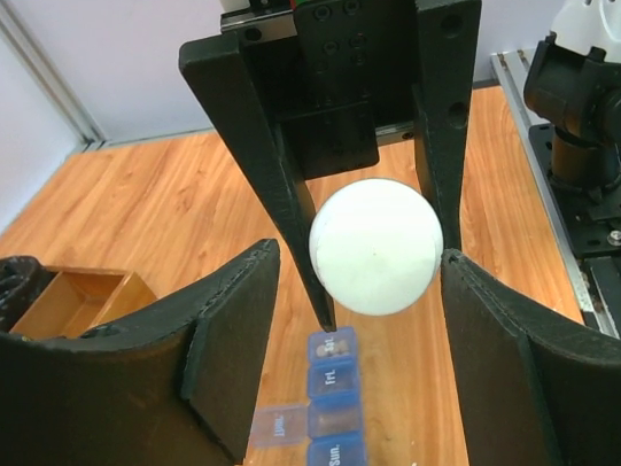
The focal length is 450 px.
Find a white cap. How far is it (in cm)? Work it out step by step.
Pixel: (374, 234)
Edges: (329, 198), (423, 292)
Size in pixels = √((423 − 329)² + (292 − 198)²) = 133 px
Physical size ≈ 4.5 cm
Distance from the camera = focal length × physical size / size in pixels = 450 × 4.5 / 133 = 15.2 cm
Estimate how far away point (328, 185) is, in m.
0.545
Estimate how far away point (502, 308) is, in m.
0.091
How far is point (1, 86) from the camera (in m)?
0.682
